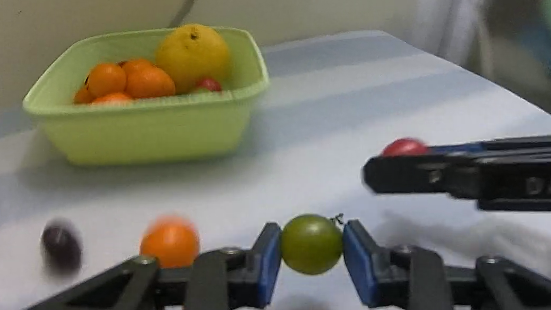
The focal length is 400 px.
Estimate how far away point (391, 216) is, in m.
0.242
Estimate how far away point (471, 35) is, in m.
0.594
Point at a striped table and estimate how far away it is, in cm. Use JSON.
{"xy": [415, 94], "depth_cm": 39.5}
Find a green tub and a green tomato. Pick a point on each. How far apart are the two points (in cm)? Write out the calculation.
Green tub: pixel (150, 131), depth ≈ 23.2 cm
Green tomato: pixel (312, 243), depth ≈ 14.2 cm
Difference across the image ≈ 11.1 cm
Depth difference = 23.2 - 14.2 = 9.0 cm
Straight-line distance = √(difference across the image² + depth difference²) = √(11.1² + 9.0²) = 14.3 cm
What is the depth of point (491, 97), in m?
0.415
